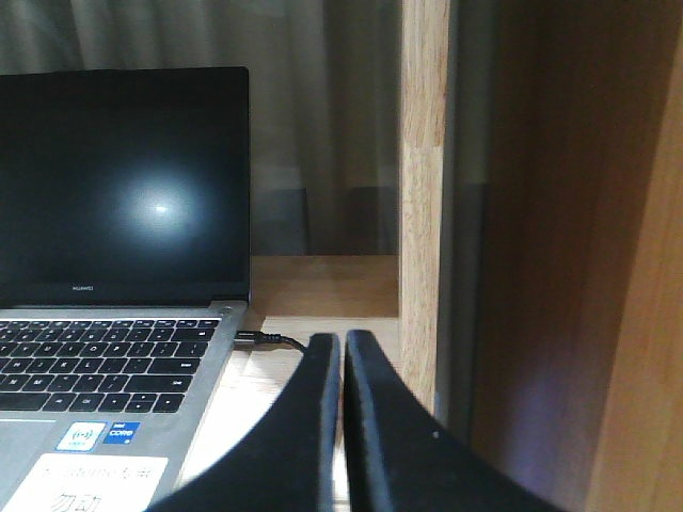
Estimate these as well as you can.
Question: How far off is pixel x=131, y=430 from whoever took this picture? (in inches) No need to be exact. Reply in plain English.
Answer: About 13 inches.

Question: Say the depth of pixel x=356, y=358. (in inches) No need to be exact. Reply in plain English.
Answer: Approximately 4 inches.

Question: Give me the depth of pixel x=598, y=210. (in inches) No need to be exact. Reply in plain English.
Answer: Its depth is about 13 inches.

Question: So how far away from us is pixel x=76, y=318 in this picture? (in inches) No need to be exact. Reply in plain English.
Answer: 18 inches or so.

